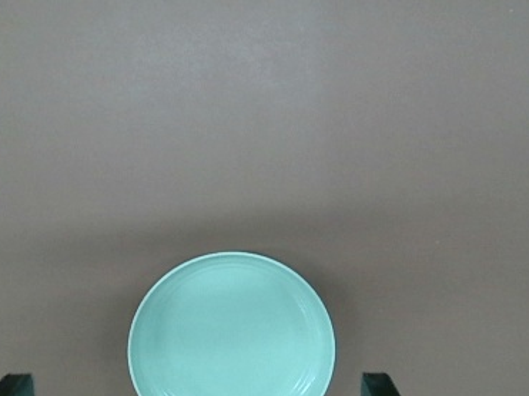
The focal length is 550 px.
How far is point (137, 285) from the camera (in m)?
0.541
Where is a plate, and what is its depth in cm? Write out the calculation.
Position in the image: (231, 338)
Edges: (129, 351), (334, 351)
Span in the image = 334 − 129 = 205 px
Physical span ≈ 19.6 cm
Depth = focal length × physical span / span in the image = 550 × 19.6 / 205 = 52.6 cm
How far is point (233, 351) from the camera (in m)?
0.543
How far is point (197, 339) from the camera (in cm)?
54.1
